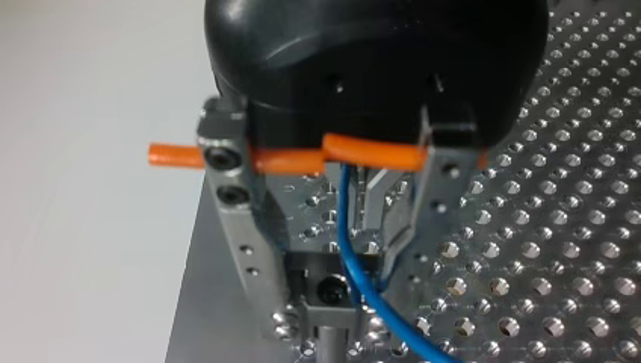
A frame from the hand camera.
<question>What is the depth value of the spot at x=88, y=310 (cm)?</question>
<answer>approximately 21.6 centimetres</answer>
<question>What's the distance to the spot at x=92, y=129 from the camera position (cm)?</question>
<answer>approximately 29.1 centimetres</answer>
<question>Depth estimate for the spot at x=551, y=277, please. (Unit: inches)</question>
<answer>approximately 8.8 inches</answer>
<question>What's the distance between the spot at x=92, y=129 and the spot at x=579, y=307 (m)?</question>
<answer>approximately 0.290 metres</answer>
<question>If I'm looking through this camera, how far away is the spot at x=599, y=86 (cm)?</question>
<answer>approximately 30.6 centimetres</answer>
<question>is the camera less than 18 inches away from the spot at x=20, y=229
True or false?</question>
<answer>true</answer>
